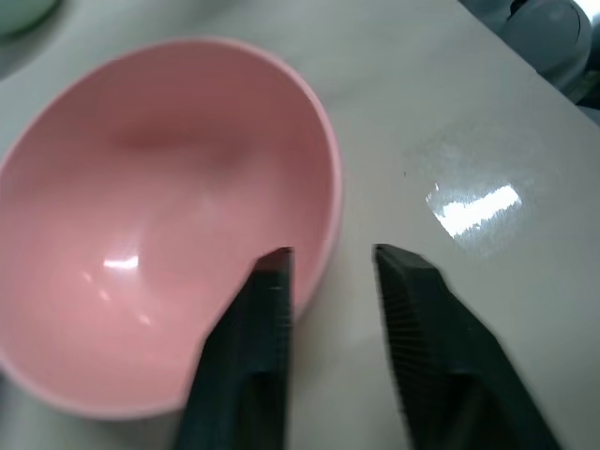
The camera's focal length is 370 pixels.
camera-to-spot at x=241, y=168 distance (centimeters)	18.8
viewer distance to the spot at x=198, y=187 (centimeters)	19.6
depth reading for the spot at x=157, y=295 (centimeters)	18.1
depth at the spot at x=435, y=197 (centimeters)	17.9
